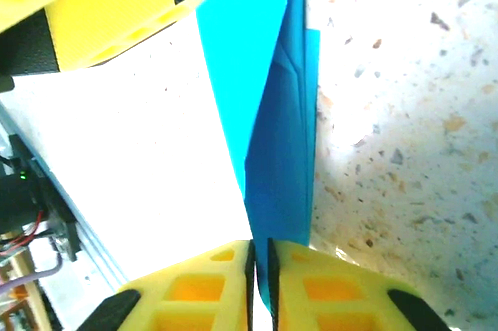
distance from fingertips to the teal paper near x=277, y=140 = 3.3 cm
